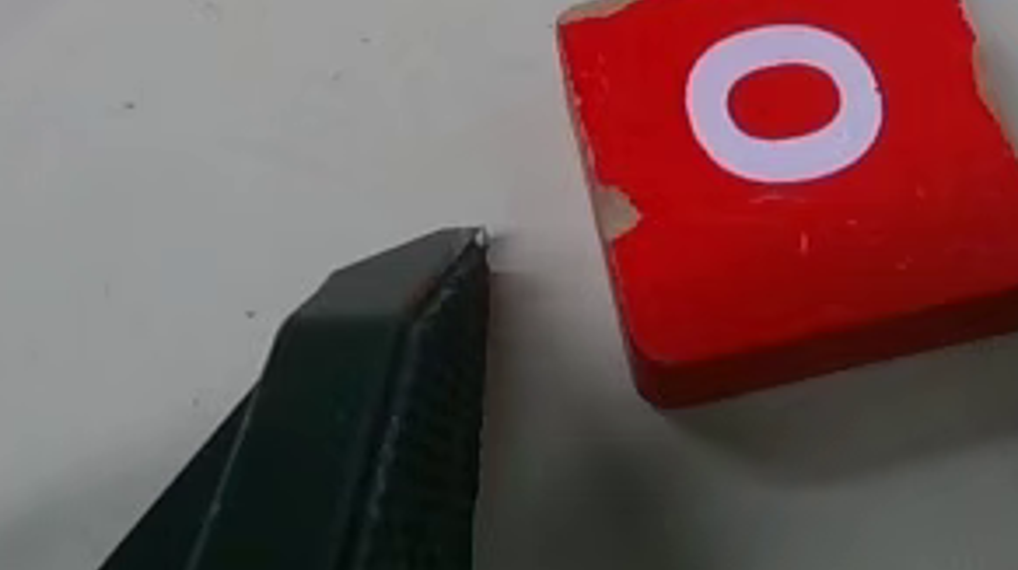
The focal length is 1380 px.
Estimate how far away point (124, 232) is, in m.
0.115
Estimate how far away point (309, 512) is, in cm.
6.8
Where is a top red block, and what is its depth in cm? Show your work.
Location: (816, 197)
Edges: (595, 212), (994, 120)
Size in the image = sqrt((994 - 595)^2 + (212 - 120)^2) = 409 px
True size: about 3.1 cm
Depth = focal length * true size / size in the image = 1380 * 3.1 / 409 = 10.5 cm
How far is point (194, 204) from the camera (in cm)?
11.6
